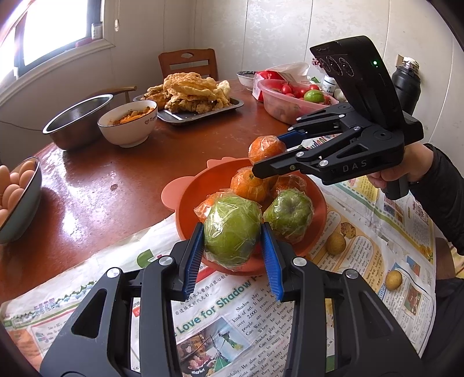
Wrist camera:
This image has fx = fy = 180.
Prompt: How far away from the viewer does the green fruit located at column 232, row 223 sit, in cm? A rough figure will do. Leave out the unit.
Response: 10

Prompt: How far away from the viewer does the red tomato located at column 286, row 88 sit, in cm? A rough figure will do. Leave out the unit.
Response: 40

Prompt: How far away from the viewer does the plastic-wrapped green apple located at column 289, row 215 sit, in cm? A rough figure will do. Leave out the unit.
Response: 13

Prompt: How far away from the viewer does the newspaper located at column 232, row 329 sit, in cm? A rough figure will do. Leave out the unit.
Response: 11

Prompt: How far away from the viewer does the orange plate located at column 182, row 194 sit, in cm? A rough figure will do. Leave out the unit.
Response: 17

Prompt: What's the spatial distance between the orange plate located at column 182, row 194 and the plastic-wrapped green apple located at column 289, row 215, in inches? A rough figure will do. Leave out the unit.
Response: 4

